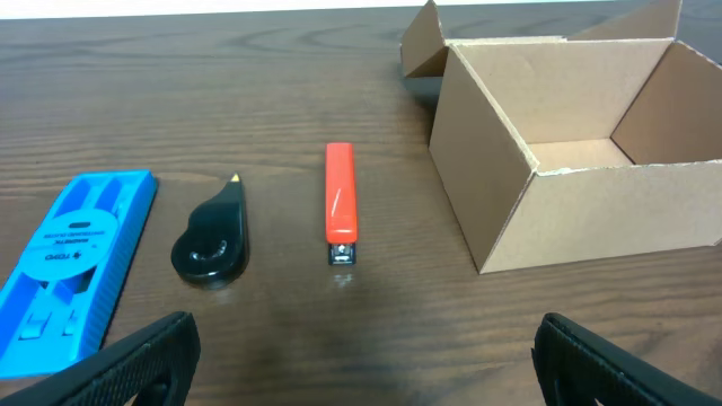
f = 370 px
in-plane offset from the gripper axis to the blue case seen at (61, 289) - 17.5 centimetres left, 6.5 centimetres down
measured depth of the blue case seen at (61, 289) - 21.1 centimetres
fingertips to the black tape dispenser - 16.7 centimetres
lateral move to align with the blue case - 17.5 centimetres left
